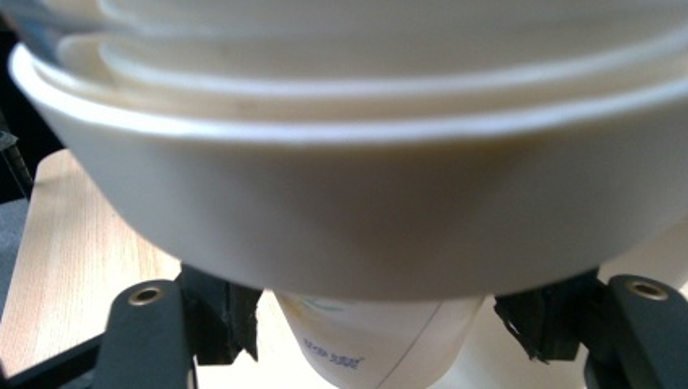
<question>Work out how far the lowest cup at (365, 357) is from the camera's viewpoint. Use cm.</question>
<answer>7.7 cm</answer>
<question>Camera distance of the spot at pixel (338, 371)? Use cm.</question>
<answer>8.7 cm</answer>
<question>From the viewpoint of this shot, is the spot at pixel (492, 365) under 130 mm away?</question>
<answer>no</answer>
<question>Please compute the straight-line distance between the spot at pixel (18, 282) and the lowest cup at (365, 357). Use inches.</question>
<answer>11.5 in</answer>
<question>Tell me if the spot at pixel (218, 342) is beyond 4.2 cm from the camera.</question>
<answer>yes</answer>
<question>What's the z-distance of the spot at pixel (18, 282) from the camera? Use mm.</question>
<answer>248 mm</answer>
